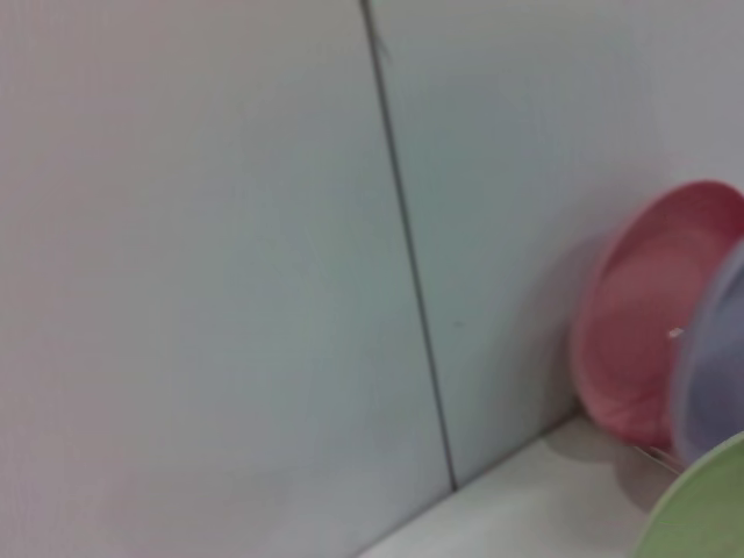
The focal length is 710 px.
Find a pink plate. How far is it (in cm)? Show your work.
Location: (651, 315)
Edge pixels: (605, 429), (691, 182)
Size in the image = sqrt((691 - 605)^2 + (429 - 182)^2) = 262 px
Actual size ≈ 18.5 cm
Depth = focal length * actual size / size in the image = 710 * 18.5 / 262 = 50.1 cm
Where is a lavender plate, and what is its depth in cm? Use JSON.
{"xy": [712, 362], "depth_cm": 44.0}
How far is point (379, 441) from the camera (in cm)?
48.8
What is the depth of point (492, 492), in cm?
54.3
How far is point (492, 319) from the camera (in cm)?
50.4
